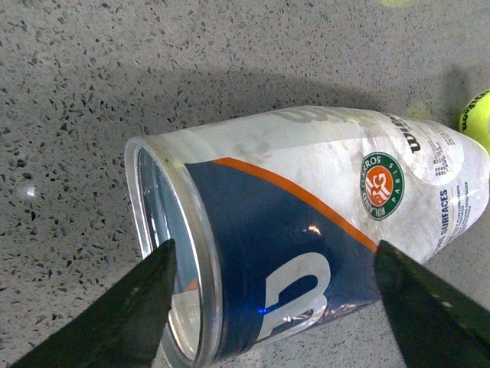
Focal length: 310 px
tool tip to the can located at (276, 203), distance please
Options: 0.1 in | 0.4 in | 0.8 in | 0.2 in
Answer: 0.8 in
